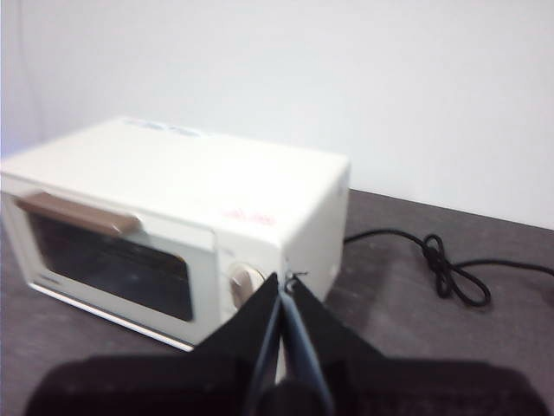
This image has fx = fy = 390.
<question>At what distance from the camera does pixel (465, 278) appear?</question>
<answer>58.8 centimeters or so.</answer>
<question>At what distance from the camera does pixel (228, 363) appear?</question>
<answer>5.7 centimeters or so.</answer>
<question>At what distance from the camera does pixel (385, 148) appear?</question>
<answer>76.8 centimeters or so.</answer>
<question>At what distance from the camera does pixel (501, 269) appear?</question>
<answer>61.3 centimeters or so.</answer>
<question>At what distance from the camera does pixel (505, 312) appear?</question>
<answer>53.3 centimeters or so.</answer>
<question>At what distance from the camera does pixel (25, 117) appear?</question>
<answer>107.8 centimeters or so.</answer>
